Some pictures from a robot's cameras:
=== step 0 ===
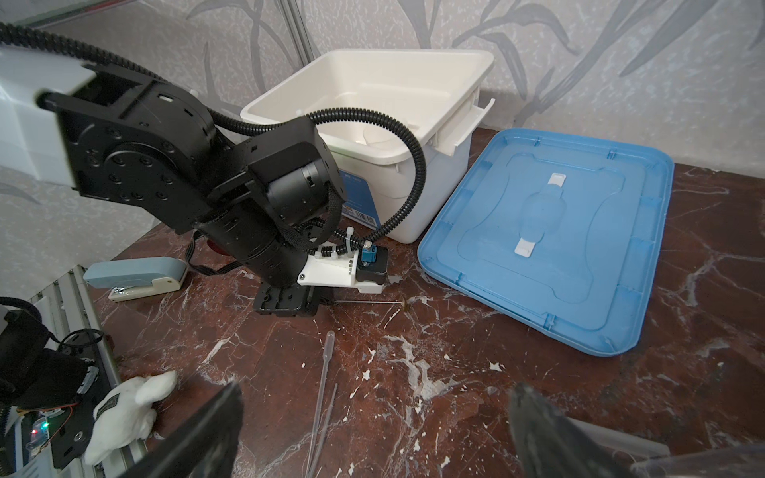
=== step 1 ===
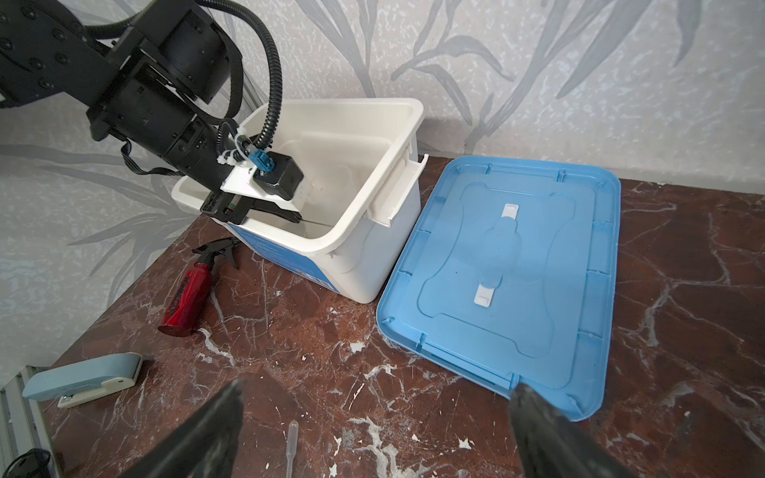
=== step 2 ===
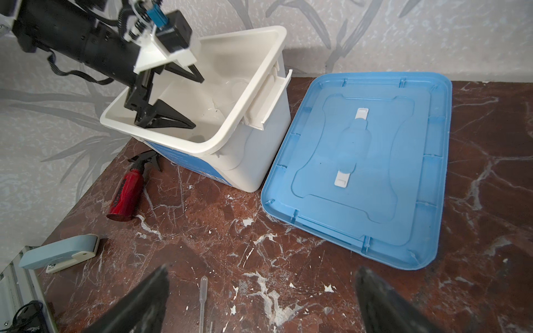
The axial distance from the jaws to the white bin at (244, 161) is 0.198 m.
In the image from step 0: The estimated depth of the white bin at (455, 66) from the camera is 0.386 m.
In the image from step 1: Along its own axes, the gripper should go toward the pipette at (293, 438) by 0.093 m to the left and 0.255 m down.
